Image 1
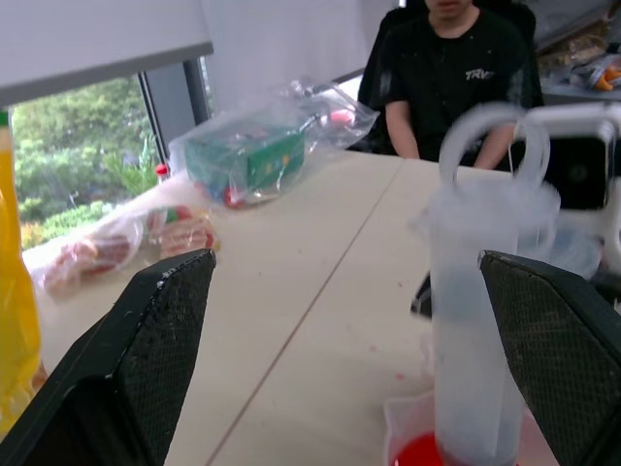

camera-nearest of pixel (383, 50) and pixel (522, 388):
pixel (522, 388)
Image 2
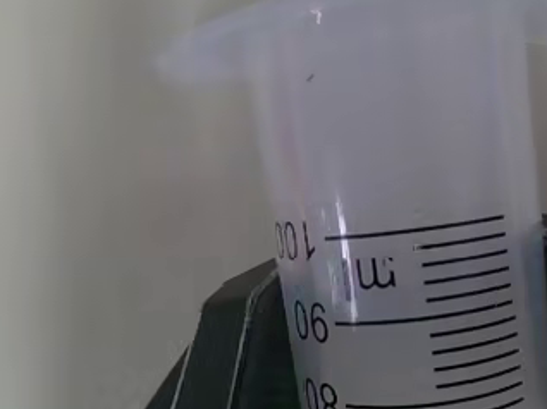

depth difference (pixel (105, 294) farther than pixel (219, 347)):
3.6 centimeters
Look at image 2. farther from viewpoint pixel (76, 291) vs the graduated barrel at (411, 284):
pixel (76, 291)
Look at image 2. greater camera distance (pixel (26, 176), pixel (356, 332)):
pixel (26, 176)
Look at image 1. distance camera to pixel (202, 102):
111.4 centimeters
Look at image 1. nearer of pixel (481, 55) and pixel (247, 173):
pixel (247, 173)
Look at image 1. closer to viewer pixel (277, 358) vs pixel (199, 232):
pixel (277, 358)
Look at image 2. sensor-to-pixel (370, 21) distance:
7.5 centimeters
